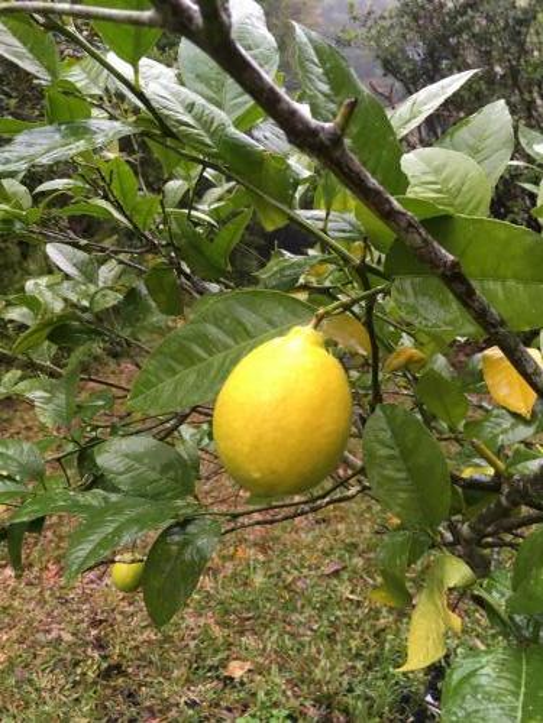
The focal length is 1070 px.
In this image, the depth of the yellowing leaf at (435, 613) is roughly 58.8 cm.
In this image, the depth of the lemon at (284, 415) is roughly 49.8 cm.
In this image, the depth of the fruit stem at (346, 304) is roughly 51.5 cm.
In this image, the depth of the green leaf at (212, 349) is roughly 53.4 cm.
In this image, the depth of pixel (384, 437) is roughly 58.0 cm.
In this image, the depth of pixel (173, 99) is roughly 53.8 cm.
